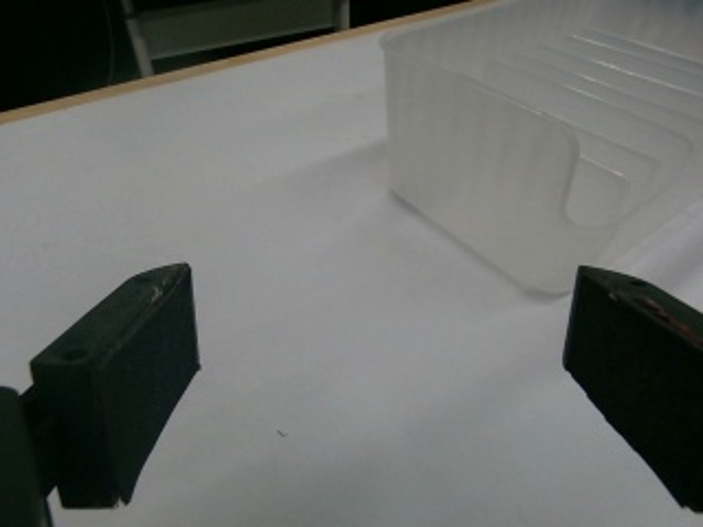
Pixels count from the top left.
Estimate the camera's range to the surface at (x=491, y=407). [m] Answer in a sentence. Its depth is about 0.197 meters.
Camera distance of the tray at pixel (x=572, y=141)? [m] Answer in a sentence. That's 0.182 meters.
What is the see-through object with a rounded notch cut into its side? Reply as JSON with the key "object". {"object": "plastic bin"}
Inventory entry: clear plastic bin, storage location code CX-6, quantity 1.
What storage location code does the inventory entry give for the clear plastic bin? The storage location code is CX-6.
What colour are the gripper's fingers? The gripper's fingers are black.
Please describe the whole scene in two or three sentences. A translucent plastic bin sits on a white tabletop, towards the upper right of the view. Two dark gripper fingers reach in from the left and right, with nothing held between them. The area beyond the table's edge is mostly dark.
